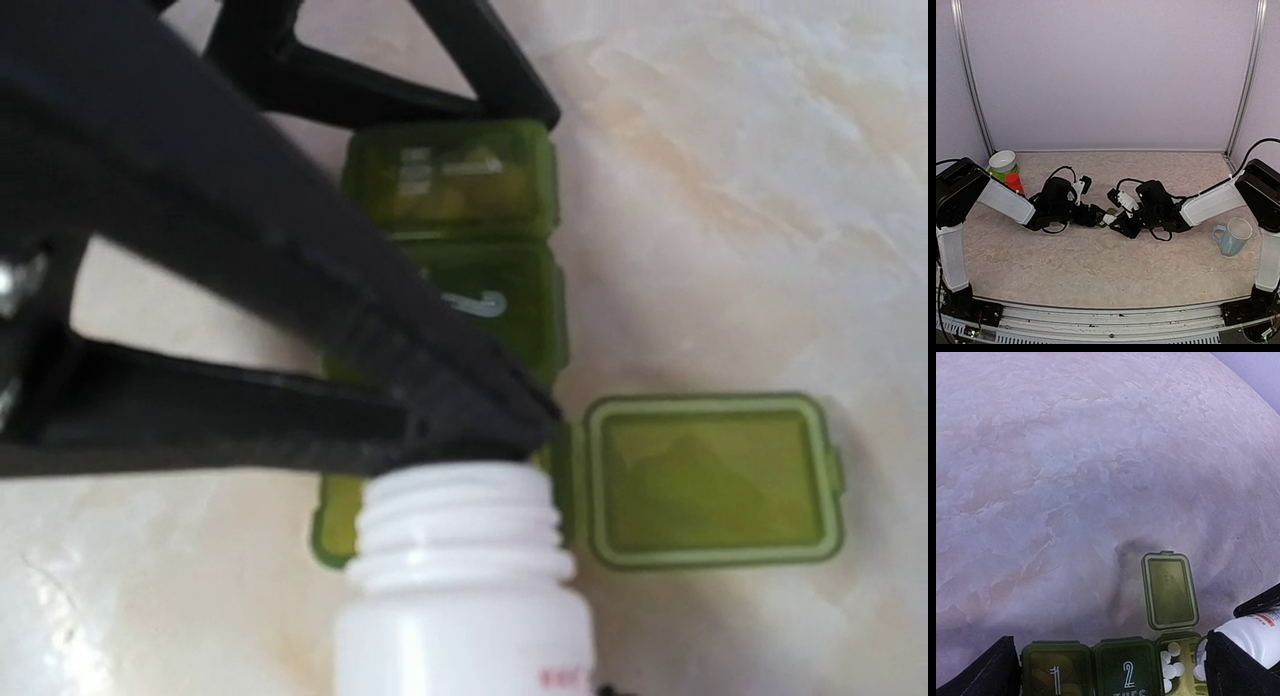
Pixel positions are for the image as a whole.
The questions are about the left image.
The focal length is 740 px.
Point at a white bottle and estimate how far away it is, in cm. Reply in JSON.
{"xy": [464, 609], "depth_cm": 7.8}
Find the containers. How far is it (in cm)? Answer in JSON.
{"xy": [464, 196], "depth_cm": 13.6}
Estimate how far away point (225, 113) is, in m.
0.061
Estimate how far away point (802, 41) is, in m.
0.179
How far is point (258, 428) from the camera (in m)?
0.089
